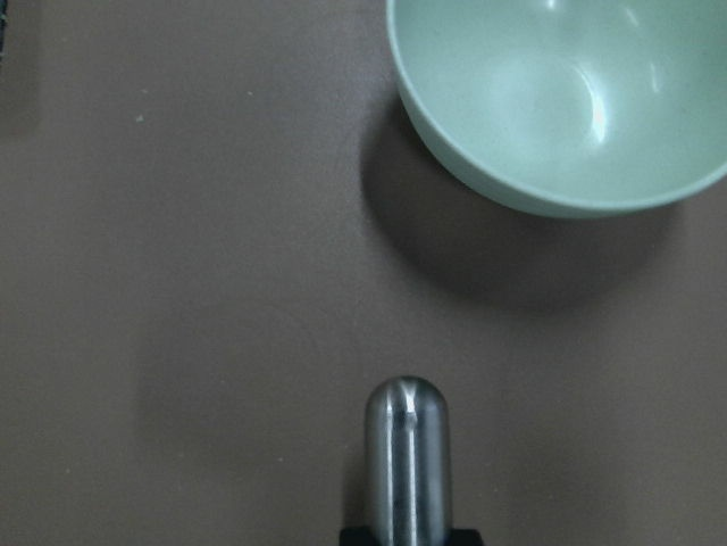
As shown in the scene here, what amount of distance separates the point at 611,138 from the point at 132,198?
19.5 centimetres

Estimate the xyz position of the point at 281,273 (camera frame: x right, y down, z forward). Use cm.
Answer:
(-3.3, 0.1, 20.6)

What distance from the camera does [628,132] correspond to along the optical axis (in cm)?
20.9

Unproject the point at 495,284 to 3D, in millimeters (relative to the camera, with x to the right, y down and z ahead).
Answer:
(52, 5, 209)

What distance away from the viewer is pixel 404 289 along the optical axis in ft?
0.679

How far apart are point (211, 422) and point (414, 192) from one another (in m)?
0.119

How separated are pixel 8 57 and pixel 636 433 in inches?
11.73

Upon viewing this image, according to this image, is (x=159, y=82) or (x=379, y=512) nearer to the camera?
(x=379, y=512)

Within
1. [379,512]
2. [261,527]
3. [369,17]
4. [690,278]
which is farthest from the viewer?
[369,17]

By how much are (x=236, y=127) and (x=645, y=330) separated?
0.605 ft

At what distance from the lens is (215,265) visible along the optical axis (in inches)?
8.11

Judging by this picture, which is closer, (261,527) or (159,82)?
(261,527)

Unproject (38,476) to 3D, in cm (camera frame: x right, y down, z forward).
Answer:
(-11.7, 7.3, 18.7)

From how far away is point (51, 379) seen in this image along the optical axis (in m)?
0.194

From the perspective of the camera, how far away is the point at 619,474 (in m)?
0.195

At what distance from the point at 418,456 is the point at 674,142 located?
0.500 ft

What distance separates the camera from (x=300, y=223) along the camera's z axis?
211 millimetres

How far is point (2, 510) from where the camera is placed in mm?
184

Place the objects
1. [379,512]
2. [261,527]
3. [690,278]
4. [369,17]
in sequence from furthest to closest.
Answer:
1. [369,17]
2. [690,278]
3. [261,527]
4. [379,512]

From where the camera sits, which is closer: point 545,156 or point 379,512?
point 379,512

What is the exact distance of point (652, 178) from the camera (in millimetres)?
184

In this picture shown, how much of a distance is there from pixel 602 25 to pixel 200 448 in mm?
231

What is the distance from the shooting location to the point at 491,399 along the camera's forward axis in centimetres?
19.9
